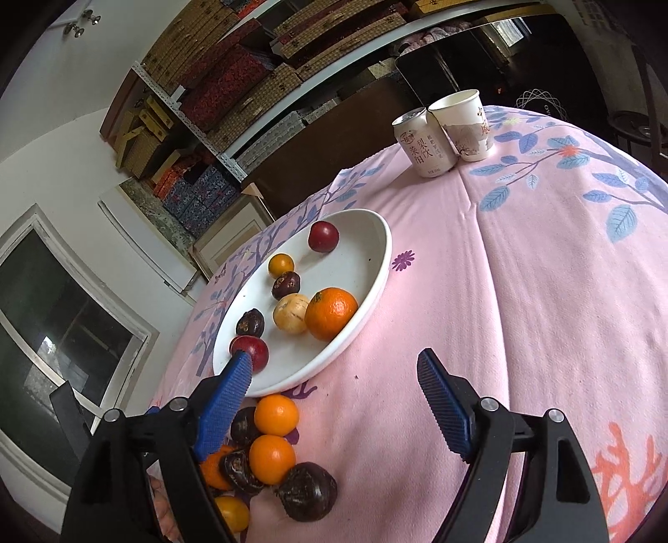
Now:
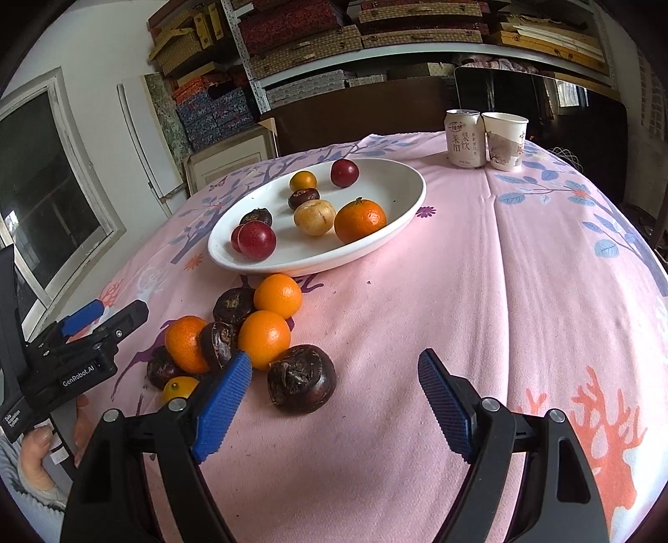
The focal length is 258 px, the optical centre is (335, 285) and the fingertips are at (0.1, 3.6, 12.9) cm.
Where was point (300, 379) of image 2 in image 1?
[297, 501]
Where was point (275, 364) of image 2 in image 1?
[278, 488]
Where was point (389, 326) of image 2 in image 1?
[379, 426]
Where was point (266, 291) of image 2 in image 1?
[262, 415]
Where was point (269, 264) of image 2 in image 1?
[265, 379]
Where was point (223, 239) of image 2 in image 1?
[225, 352]
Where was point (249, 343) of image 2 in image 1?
[258, 466]
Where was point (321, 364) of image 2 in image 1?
[315, 483]
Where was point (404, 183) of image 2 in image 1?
[374, 234]
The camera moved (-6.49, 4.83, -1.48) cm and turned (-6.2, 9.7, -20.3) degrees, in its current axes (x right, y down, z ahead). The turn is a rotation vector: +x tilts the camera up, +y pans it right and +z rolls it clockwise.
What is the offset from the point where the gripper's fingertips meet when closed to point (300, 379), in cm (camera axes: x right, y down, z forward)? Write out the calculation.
In image 1: (297, 501)
Lens distortion: too large to triangulate
Depth by eye ≈ 13.3 cm
Right of the camera ≈ -1.9 cm
Down from the camera ≈ 5.1 cm
From the fingertips = (right, down, depth) - fingertips = (-1.9, 5.1, 13.3) - (0.1, 3.6, 12.9) = (-2.0, 1.5, 0.4) cm
Between the fingers? maybe
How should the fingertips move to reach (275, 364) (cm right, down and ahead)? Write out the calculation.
In image 1: (278, 488)
Lens distortion: too large to triangulate
Depth by eye ≈ 13.8 cm
Right of the camera ≈ -3.4 cm
Down from the camera ≈ 4.5 cm
From the fingertips = (right, down, depth) - fingertips = (-3.4, 4.5, 13.8) - (0.1, 3.6, 12.9) = (-3.5, 0.9, 0.9) cm
Between the fingers? maybe
